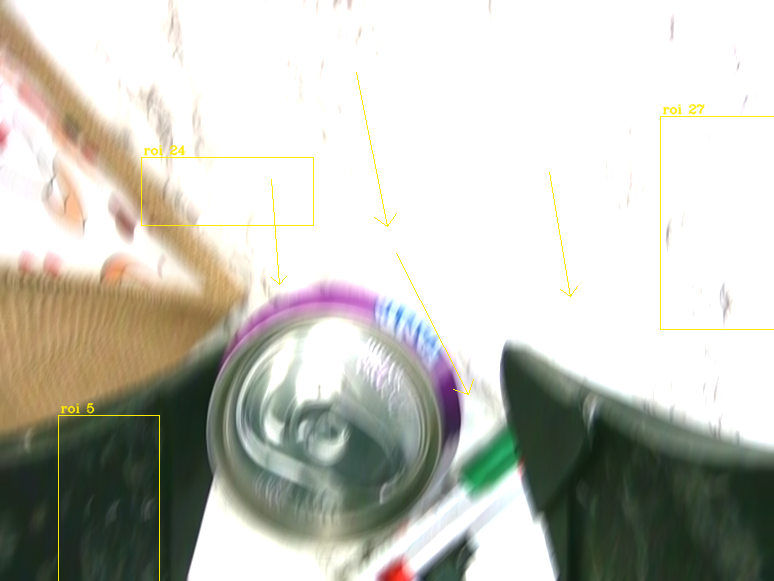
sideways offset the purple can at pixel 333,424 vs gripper 0.6 cm left
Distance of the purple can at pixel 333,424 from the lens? Approx. 10.8 cm
